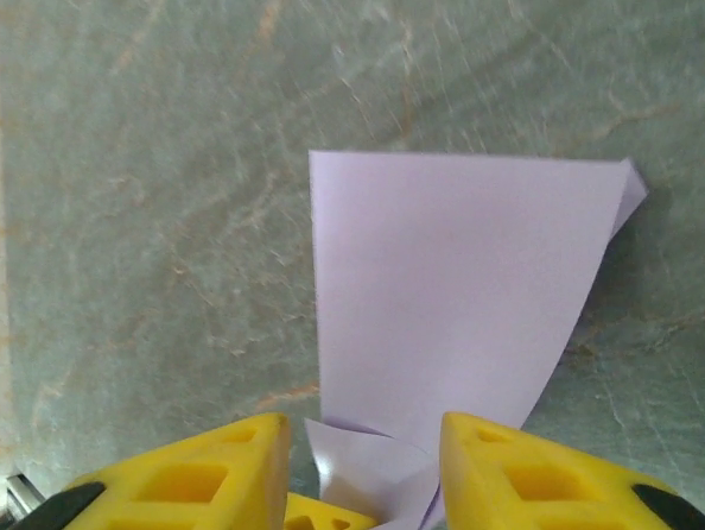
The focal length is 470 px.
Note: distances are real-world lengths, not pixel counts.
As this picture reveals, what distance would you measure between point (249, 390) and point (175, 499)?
0.164 meters

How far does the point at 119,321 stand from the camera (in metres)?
0.346

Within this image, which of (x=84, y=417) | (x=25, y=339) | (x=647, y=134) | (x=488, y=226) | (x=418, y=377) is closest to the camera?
(x=647, y=134)

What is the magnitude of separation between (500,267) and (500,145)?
3.7cm

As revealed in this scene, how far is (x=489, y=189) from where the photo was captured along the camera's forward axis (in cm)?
13.8

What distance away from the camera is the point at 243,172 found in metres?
0.231

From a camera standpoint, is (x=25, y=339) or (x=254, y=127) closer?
(x=254, y=127)

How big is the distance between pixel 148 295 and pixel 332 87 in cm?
19.9

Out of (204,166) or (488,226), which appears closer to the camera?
(488,226)

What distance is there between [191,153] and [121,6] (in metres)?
0.149

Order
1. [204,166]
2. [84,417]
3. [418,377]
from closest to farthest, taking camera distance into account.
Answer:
1. [418,377]
2. [204,166]
3. [84,417]

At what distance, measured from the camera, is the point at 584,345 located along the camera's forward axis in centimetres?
12.5

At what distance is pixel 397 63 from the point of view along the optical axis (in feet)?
0.540

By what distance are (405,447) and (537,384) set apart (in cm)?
5.6

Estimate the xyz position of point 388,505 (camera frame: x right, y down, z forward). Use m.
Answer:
(0.013, 0.088, 0.170)

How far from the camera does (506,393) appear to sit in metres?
0.140

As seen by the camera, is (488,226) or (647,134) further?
(488,226)

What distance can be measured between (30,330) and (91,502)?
1.831 ft

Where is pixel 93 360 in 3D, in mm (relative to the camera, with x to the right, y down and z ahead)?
(-214, 79, 386)

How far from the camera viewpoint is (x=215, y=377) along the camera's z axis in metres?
0.256

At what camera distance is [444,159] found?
148 millimetres

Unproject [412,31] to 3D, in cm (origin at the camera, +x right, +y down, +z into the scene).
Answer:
(2.1, -8.1, 16.0)

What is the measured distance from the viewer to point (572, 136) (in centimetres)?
12.5
